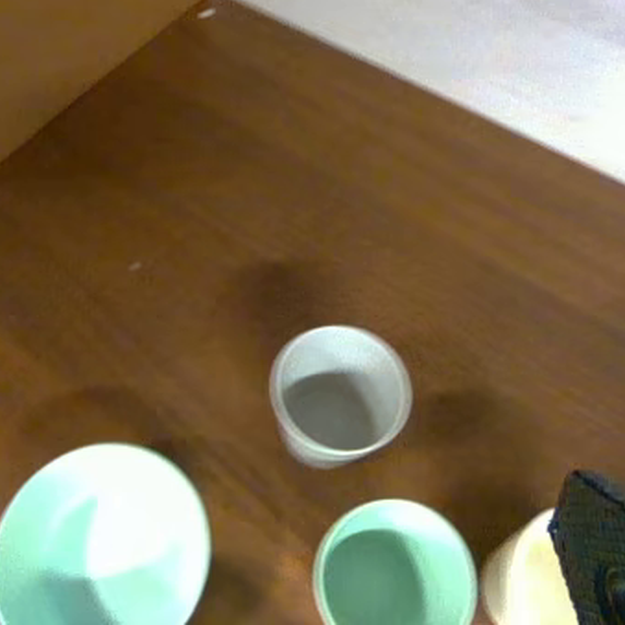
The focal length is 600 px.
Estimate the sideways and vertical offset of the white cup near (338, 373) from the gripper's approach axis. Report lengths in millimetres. right: 42 millimetres, down: 154 millimetres
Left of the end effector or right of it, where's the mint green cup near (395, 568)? right
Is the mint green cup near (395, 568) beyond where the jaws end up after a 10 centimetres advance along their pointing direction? yes
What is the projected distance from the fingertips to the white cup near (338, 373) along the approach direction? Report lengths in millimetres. ~271 millimetres
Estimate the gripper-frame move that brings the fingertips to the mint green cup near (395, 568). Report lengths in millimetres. right: 74 millimetres, down: 241 millimetres, forward: 186 millimetres
